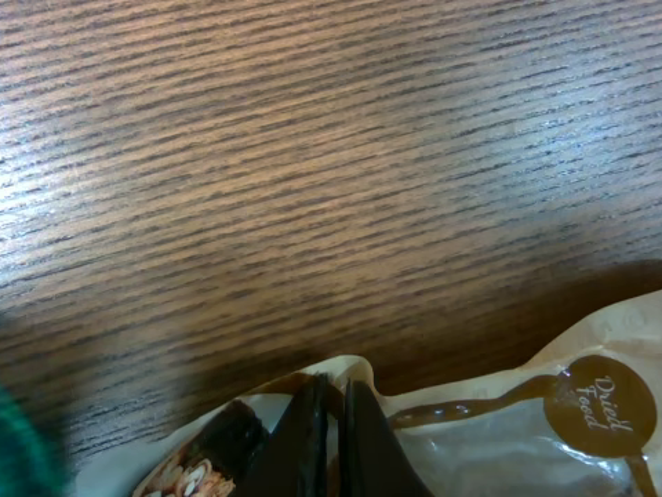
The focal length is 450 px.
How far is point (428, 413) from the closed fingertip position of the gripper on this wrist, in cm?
2.5

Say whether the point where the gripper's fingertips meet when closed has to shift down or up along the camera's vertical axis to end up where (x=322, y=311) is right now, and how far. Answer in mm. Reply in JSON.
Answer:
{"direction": "up", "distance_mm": 19}

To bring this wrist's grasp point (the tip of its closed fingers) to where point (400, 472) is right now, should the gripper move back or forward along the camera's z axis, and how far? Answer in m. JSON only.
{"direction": "back", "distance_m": 0.036}

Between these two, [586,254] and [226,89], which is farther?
[586,254]

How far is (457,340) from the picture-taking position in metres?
0.11

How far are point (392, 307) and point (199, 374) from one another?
0.155ft

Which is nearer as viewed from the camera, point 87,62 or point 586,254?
point 87,62

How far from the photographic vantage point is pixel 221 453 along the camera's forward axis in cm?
8.4

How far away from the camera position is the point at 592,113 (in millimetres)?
108

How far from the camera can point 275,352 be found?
0.10m

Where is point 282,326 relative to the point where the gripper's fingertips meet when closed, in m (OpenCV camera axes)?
(-0.011, -0.016, 0.008)

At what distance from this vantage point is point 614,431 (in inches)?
3.93

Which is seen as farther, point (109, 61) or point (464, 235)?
point (464, 235)

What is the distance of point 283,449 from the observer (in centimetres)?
6.6

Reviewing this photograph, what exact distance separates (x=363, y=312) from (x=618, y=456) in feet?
0.22

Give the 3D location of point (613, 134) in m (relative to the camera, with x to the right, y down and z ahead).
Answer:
(0.070, -0.028, 0.110)

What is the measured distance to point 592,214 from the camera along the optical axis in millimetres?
113

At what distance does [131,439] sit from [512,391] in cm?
8.9

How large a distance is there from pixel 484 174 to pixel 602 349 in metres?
0.05

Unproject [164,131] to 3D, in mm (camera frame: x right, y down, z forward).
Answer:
(-34, -24, 92)

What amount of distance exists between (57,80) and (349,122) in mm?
59

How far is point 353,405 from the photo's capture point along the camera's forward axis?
81 millimetres

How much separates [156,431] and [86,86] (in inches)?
2.98

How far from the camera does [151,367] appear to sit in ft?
0.33

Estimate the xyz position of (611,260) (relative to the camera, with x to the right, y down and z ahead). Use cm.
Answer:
(7.4, 0.3, 11.6)
